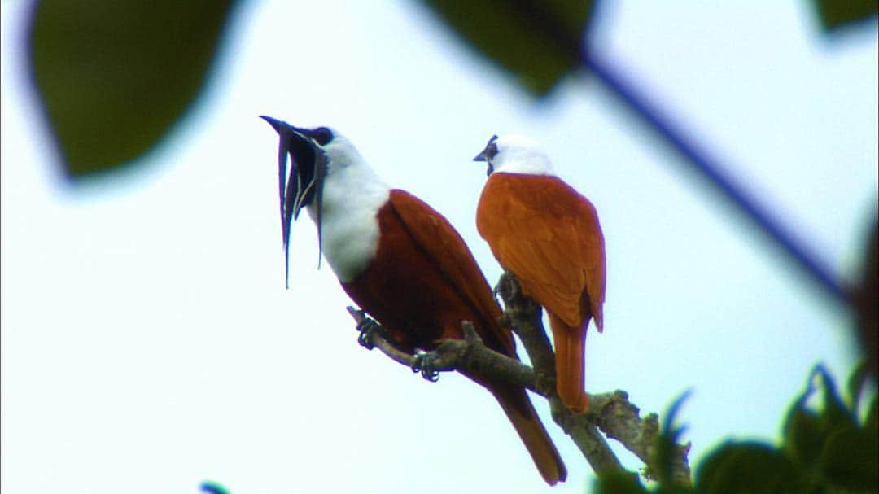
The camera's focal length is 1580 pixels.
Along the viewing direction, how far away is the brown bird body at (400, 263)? approximately 96.6 cm
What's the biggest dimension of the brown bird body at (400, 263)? approximately 28.5 cm
